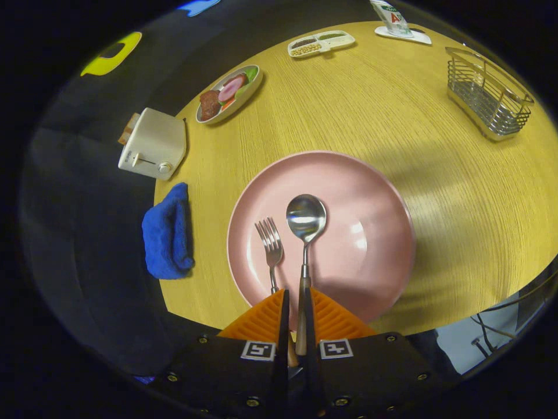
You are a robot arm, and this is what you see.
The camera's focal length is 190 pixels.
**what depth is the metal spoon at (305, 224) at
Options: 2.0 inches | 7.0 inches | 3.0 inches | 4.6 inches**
7.0 inches

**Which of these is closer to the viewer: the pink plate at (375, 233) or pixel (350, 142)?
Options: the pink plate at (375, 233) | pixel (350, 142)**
the pink plate at (375, 233)

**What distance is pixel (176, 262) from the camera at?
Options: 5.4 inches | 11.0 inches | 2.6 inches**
11.0 inches

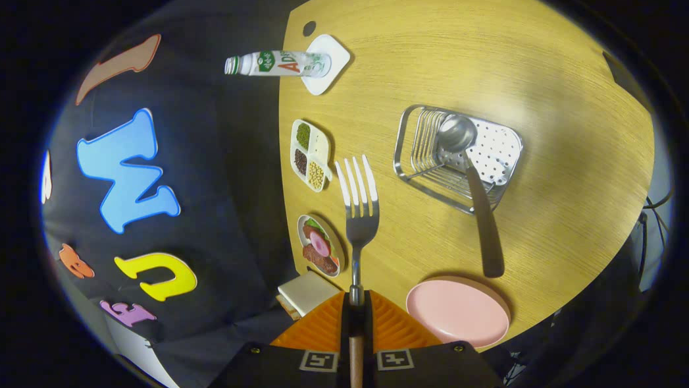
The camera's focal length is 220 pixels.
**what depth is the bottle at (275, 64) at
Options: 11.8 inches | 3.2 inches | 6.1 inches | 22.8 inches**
11.8 inches

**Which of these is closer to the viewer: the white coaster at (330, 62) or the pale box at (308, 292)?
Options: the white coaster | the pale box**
the white coaster

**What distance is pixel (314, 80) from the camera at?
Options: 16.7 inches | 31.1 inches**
16.7 inches

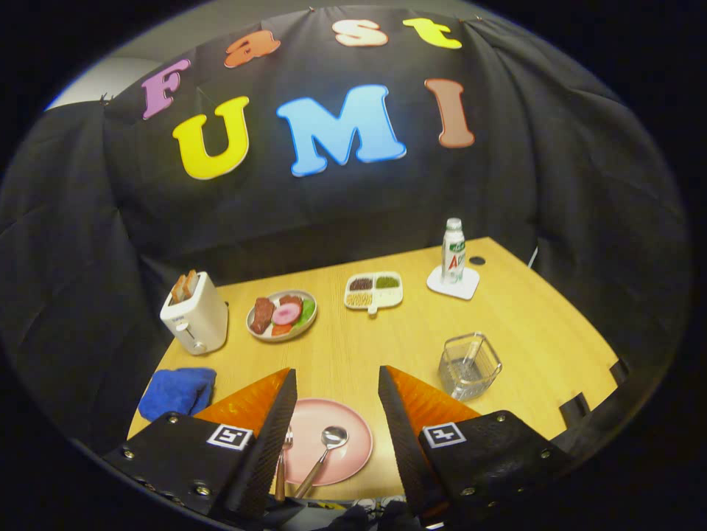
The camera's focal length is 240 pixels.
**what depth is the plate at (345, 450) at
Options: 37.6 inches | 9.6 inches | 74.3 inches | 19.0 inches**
9.6 inches

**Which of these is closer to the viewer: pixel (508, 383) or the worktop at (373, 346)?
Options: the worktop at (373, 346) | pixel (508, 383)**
pixel (508, 383)

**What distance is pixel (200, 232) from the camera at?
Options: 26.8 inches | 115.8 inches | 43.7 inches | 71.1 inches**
26.8 inches

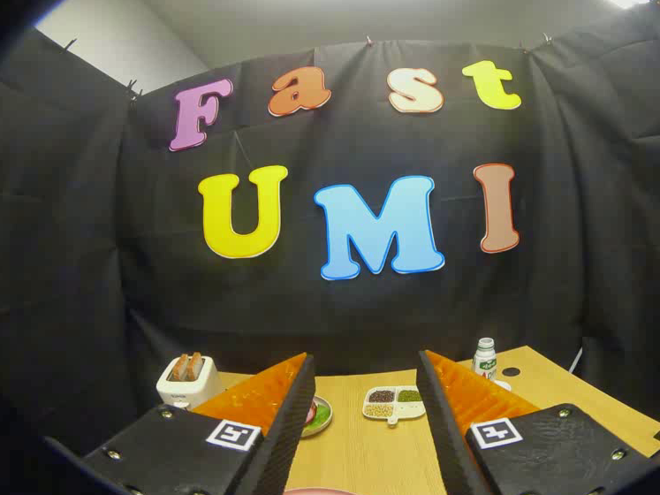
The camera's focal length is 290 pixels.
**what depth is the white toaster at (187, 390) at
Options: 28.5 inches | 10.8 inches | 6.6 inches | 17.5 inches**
17.5 inches

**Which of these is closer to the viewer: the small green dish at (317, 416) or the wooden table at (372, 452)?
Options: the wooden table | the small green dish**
the wooden table

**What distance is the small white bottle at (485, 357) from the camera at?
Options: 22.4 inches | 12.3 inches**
22.4 inches

